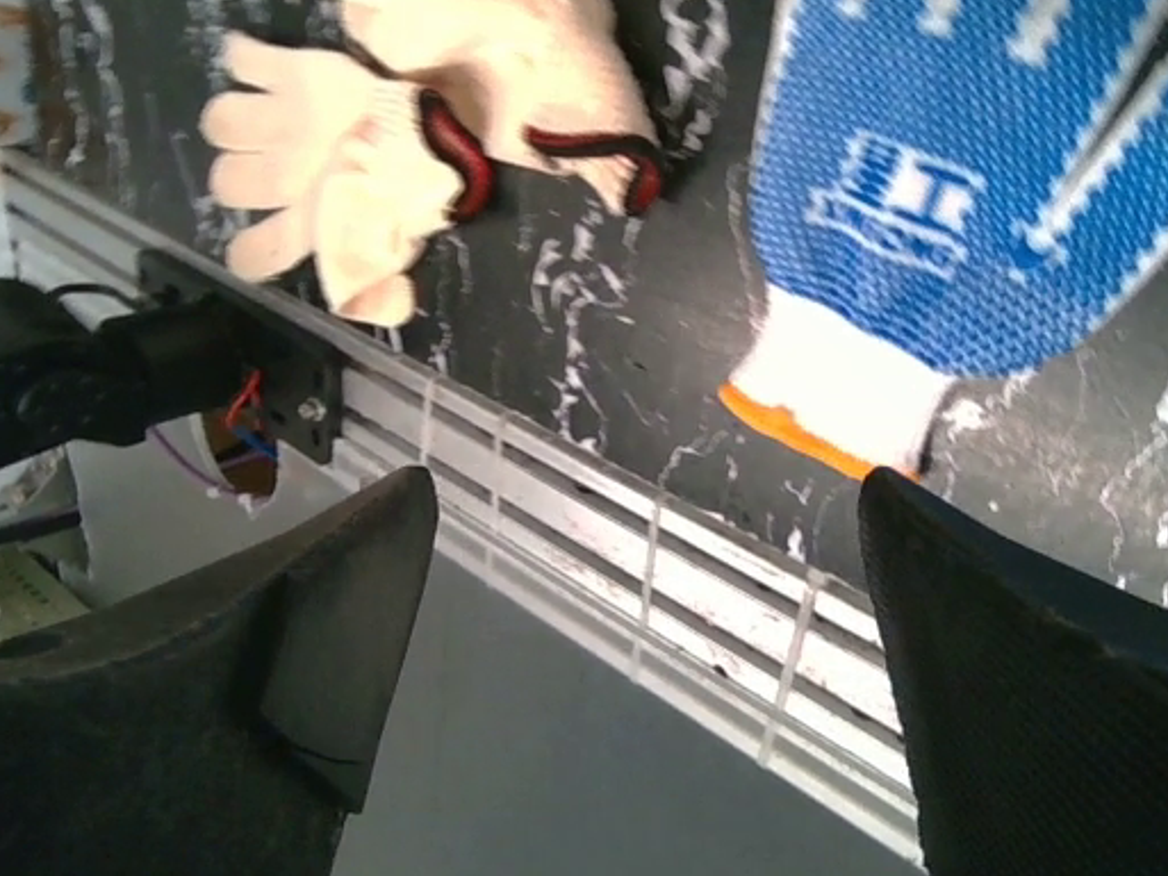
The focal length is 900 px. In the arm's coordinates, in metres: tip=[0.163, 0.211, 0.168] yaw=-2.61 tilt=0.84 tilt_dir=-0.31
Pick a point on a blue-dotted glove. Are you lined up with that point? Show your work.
Blue-dotted glove: pixel (971, 187)
Spot straight below the gripper: (956, 325)
Error right in the image ≈ -0.001 m
Error up in the image ≈ 0.040 m
Image right, in the arm's axes = (cos(yaw), sin(yaw)) = (cos(-2.61), sin(-2.61)) = (-0.862, -0.507)
Image up, in the arm's axes = (-sin(yaw), cos(yaw)) = (0.507, -0.862)
Move = error right × image right + error up × image up = -0.001 × (-0.862, -0.507) + 0.040 × (0.507, -0.862) = (0.021, -0.034) m
Goal = tip + move = (0.163, 0.211) + (0.021, -0.034) = (0.184, 0.177) m
Length of the move = √(0.021² + (-0.034)²) = 0.040 m
Lined up (within 0.02 m)? 0.040 ≥ 0.02, so no
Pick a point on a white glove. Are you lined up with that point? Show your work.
White glove: pixel (465, 3)
Spot straight below the gripper: (956, 325)
Error right in the image ≈ -0.181 m
Error up in the image ≈ 0.098 m
Image right, in the arm's axes = (cos(yaw), sin(yaw)) = (cos(-2.61), sin(-2.61)) = (-0.862, -0.507)
Image up, in the arm's axes = (-sin(yaw), cos(yaw)) = (0.507, -0.862)
Move = error right × image right + error up × image up = -0.181 × (-0.862, -0.507) + 0.098 × (0.507, -0.862) = (0.206, 0.007) m
Goal = tip + move = (0.163, 0.211) + (0.206, 0.007) = (0.369, 0.218) m
Length of the move = √(0.206² + 0.007²) = 0.206 m
Lined up (within 0.02 m)? 0.206 ≥ 0.02, so no
